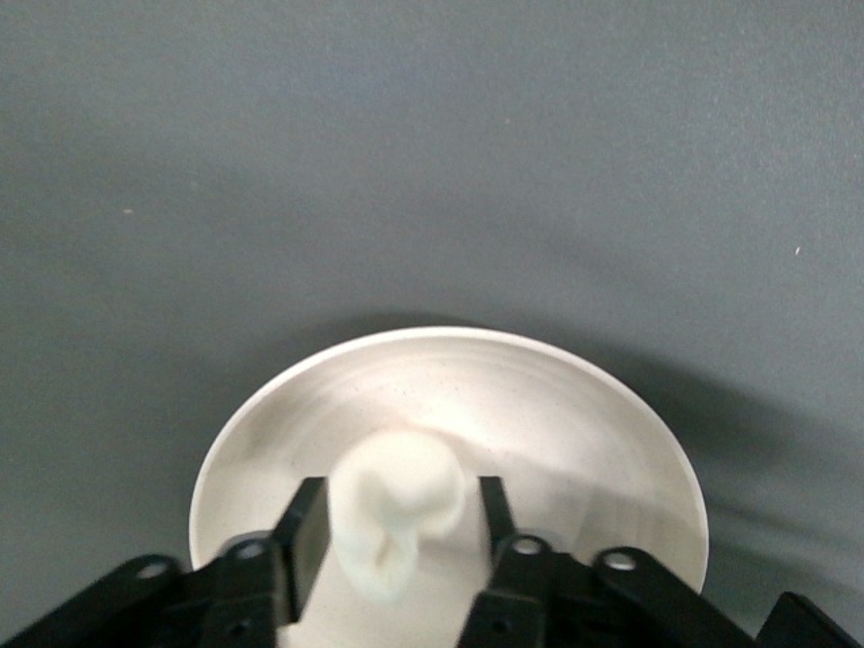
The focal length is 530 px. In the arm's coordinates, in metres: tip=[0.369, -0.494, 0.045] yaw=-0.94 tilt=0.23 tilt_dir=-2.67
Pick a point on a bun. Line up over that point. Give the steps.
Bun: pixel (394, 513)
Where the gripper would land: (414, 449)
Gap right in the picture: about -0.009 m
Gap up in the picture: about -0.027 m
Picture right, in the arm's axes = (cos(yaw), sin(yaw)) = (cos(-0.94), sin(-0.94)) = (0.590, -0.808)
Picture up, in the arm's axes = (-sin(yaw), cos(yaw)) = (0.808, 0.590)
Move = gap right * picture right + gap up * picture up = -0.009 * (0.590, -0.808) + (-0.027) * (0.808, 0.590) = (-0.027, -0.009) m
Target = tip + move = (0.369, -0.494) + (-0.027, -0.009) = (0.342, -0.503) m
Distance to move = sqrt((-0.027)^2 + (-0.009)^2) = 0.028 m
Lined up before moving (within 0.02 m)? 0.028 >= 0.02, so no
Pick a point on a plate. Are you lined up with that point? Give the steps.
Plate: pixel (540, 405)
Where the gripper would land: (414, 449)
Gap right in the picture: about 0.050 m
Gap up in the picture: about 0.019 m
Picture right, in the arm's axes = (cos(yaw), sin(yaw)) = (cos(-0.94), sin(-0.94)) = (0.590, -0.808)
Picture up, in the arm's axes = (-sin(yaw), cos(yaw)) = (0.808, 0.590)
Move = gap right * picture right + gap up * picture up = 0.050 * (0.590, -0.808) + 0.019 * (0.808, 0.590) = (0.045, -0.029) m
Target = tip + move = (0.369, -0.494) + (0.045, -0.029) = (0.414, -0.523) m
Distance to move = sqrt(0.045^2 + (-0.029)^2) = 0.054 m
Lined up (within 0.02 m)? 0.054 >= 0.02, so no
